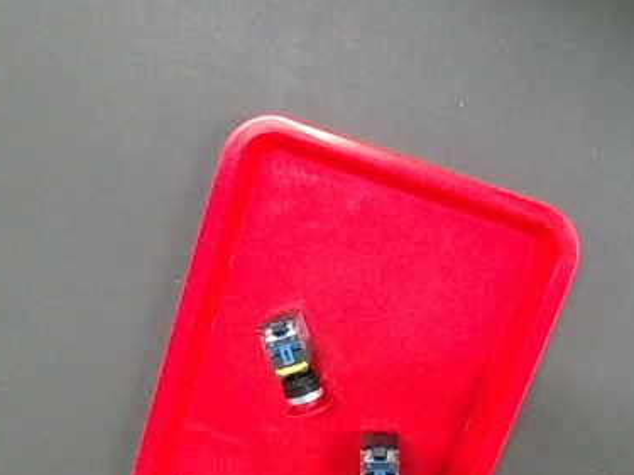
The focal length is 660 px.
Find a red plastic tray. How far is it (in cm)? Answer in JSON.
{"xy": [425, 274], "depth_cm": 50.0}
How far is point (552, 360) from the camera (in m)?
0.511
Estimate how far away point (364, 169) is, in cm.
47.6
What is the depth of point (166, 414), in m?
0.510
